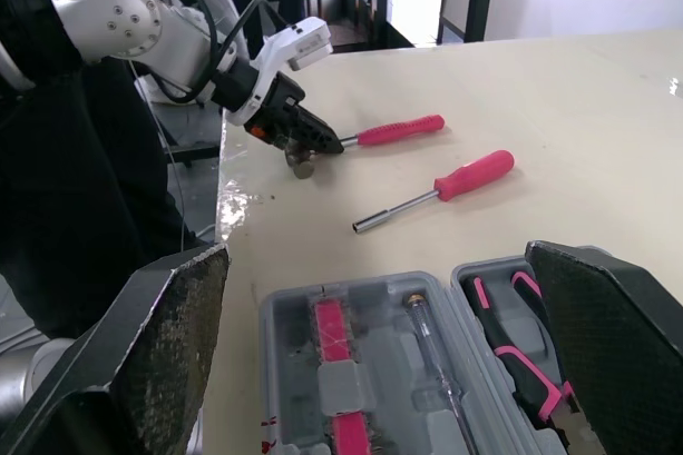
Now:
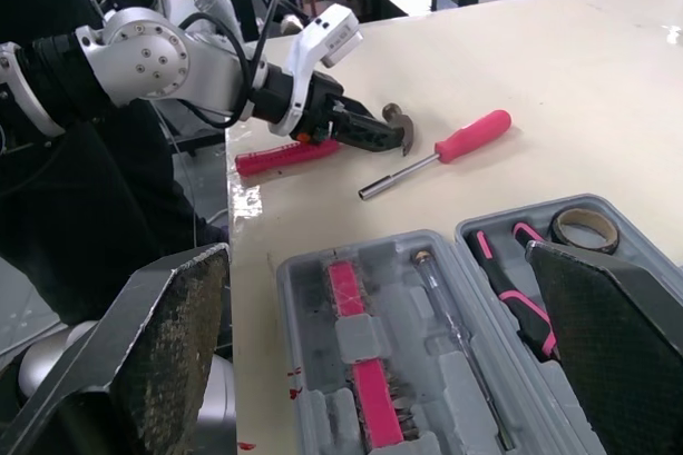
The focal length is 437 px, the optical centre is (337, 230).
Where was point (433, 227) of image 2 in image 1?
[429, 269]
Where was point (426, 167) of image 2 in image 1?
[424, 203]
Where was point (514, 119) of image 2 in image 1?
[516, 161]
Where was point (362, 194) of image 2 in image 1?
[356, 227]
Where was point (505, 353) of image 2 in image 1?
[498, 415]
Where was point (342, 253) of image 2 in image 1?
[331, 290]
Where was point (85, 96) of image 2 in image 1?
moved
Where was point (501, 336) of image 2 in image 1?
[495, 396]
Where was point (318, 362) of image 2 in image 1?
[295, 410]
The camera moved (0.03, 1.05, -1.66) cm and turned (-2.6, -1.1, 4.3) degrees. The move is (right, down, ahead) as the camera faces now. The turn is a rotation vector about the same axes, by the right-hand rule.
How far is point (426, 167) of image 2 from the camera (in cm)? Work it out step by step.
In image 1: (424, 203)
Lens distortion: small
With the camera's turn undone = (424, 203) rotated by (2.6, 1.1, -4.3) degrees = (430, 176)
Disparity in y = 176 − 167 = 9 px, too small to triangulate
Depth ≈ 40.3 cm
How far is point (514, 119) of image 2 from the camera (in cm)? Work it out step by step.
In image 1: (516, 161)
Lens distortion: small
With the camera's turn undone = (516, 161) rotated by (2.6, 1.1, -4.3) degrees = (521, 126)
Disparity in x = 521 − 514 = 7 px, too small to triangulate
Depth ≈ 45.0 cm
